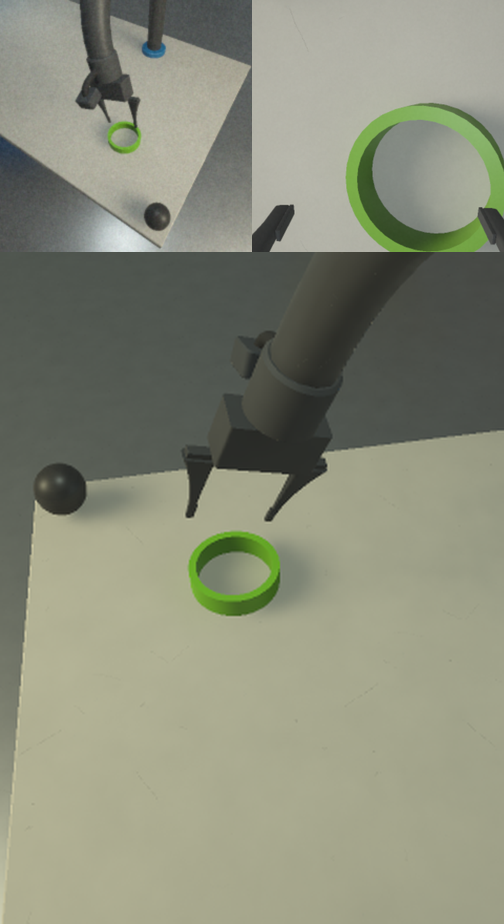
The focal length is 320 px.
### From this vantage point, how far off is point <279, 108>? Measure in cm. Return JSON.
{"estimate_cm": 23.5}

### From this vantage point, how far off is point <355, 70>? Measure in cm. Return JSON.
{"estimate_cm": 21.0}

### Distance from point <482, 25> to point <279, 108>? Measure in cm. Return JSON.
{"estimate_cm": 14.6}

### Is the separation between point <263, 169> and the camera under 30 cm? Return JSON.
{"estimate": true}

